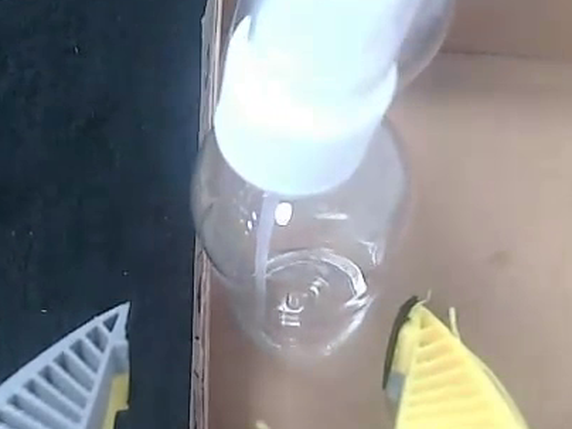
Camera-to-spot at column 63, row 307 range?
approx. 18.5 centimeters
Range to the spot at column 138, row 67?
approx. 20.3 centimeters
distance camera the spot at column 64, row 275
approx. 18.6 centimeters
I need to know: is the spot at column 445, row 361 nearer the camera than the spot at column 145, row 95 is?
yes
Please determine how far apart the spot at column 138, row 67 and the spot at column 445, row 361 are.
approx. 13.6 centimeters
Find the depth of the spot at column 112, row 147.
approx. 19.6 centimeters
So how far away from us is the spot at column 484, row 19 in this picture?
approx. 20.6 centimeters
what is distance between the spot at column 64, row 275 and the spot at column 63, row 307
approx. 1.0 centimeters
